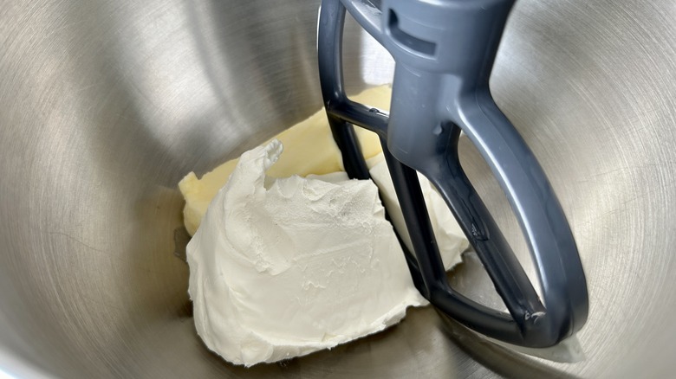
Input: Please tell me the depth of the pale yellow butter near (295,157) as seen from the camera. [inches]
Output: 16.8
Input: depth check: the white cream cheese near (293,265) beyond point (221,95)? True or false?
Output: false
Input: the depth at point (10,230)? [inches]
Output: 13.6
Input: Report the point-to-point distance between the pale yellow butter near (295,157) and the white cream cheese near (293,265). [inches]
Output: 2.3
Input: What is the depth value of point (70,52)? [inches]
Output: 15.4
